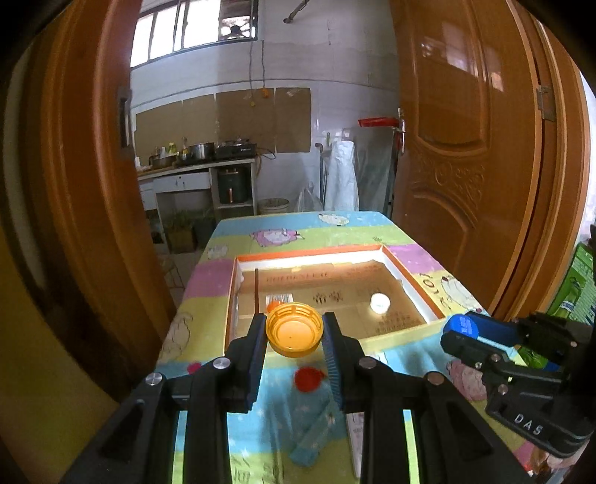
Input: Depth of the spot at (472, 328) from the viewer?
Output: Looks like 0.13 m.
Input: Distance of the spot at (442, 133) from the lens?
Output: Roughly 0.64 m.
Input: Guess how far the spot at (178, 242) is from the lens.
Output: The depth is 1.78 m.
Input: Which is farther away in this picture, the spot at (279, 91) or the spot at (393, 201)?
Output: The spot at (279, 91) is farther.
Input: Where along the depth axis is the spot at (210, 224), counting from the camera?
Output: Somewhere near 1.80 m.
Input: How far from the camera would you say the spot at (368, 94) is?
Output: Roughly 1.73 m.
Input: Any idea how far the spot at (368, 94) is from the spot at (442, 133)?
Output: Close to 1.59 m.
